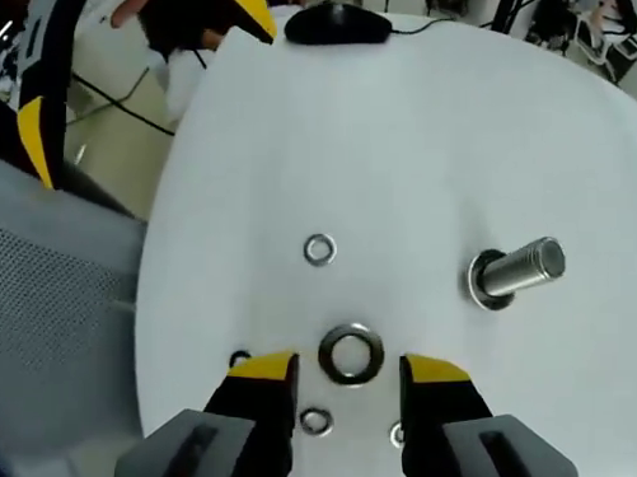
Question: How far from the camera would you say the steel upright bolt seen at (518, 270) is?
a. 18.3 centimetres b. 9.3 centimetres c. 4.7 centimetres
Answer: b. 9.3 centimetres

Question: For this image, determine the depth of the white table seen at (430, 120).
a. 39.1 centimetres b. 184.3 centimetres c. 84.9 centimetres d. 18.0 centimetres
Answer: d. 18.0 centimetres

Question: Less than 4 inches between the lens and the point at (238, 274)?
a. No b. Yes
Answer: a. No

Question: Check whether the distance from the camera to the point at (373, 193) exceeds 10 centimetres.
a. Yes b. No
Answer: a. Yes

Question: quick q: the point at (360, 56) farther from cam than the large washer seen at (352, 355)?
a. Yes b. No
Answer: a. Yes

